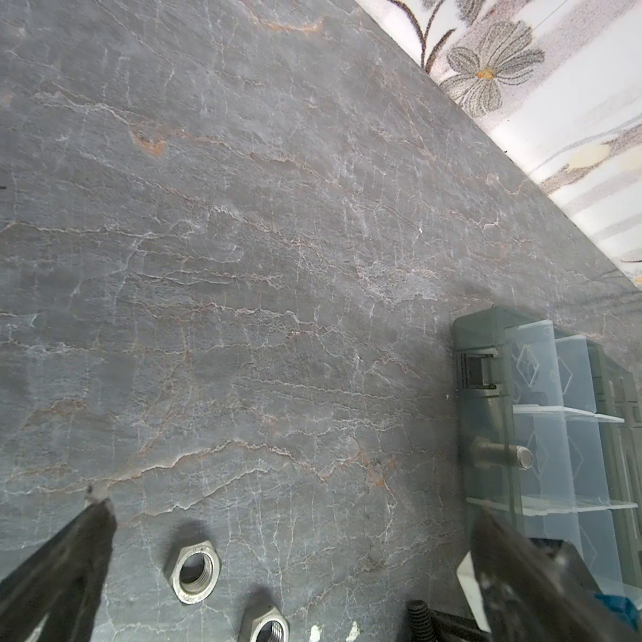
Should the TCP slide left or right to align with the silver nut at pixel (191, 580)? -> Left.
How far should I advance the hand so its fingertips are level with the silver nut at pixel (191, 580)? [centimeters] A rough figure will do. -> 4 cm.
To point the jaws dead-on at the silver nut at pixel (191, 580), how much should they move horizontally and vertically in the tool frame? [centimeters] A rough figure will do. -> Left 5 cm and down 10 cm.
